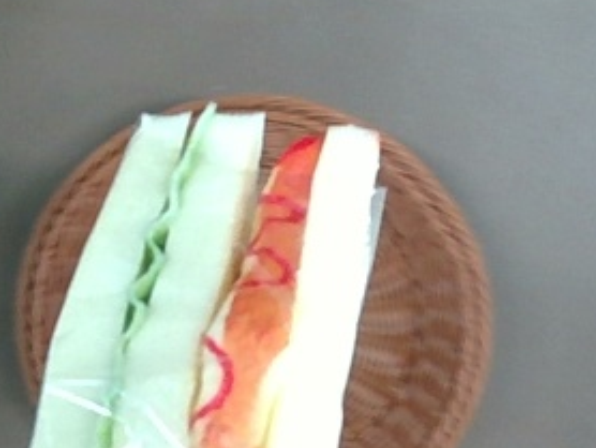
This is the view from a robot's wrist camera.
range to the point at (189, 211) (inches): 5.7
greater camera distance (the point at (206, 260), the point at (303, 54)): point at (303, 54)
depth of the point at (41, 172) (inches): 21.8
distance between the point at (35, 354) and the point at (206, 260) (inches): 16.3
range to the point at (91, 429) (inches): 4.7
3D dist the point at (91, 429) to the point at (123, 446) (inches): 0.3
